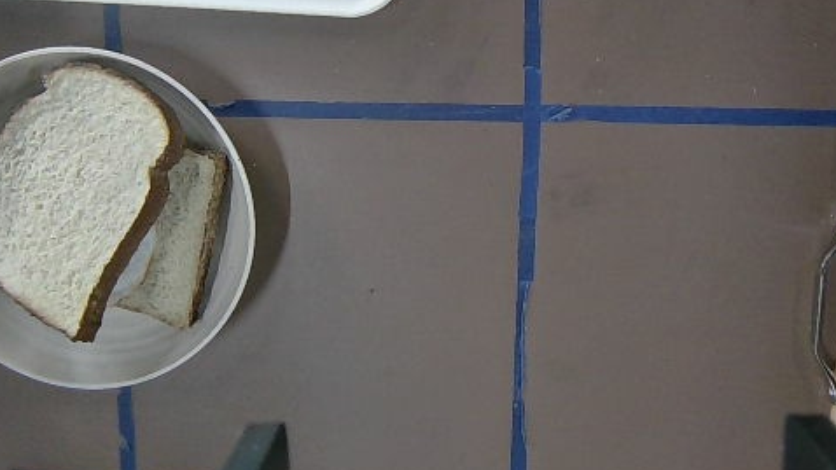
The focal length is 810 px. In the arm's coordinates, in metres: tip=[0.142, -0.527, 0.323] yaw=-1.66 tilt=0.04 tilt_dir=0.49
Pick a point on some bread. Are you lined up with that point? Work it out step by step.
Bread: at (69, 193)
Where the gripper would land: (505, 210)
Error right in the picture ≈ -0.242 m
Error up in the picture ≈ 0.020 m
Picture right, in the arm's axes = (cos(yaw), sin(yaw)) = (cos(-1.66), sin(-1.66)) = (-0.089, -0.996)
Picture up, in the arm's axes = (-sin(yaw), cos(yaw)) = (0.996, -0.089)
Move = error right * picture right + error up * picture up = -0.242 * (-0.089, -0.996) + 0.020 * (0.996, -0.089) = (0.041, 0.239) m
Goal = tip + move = (0.142, -0.527) + (0.041, 0.239) = (0.183, -0.288) m
Length of the move = sqrt(0.041^2 + 0.239^2) = 0.242 m
Lined up (within 0.02 m)? 0.242 >= 0.02, so no
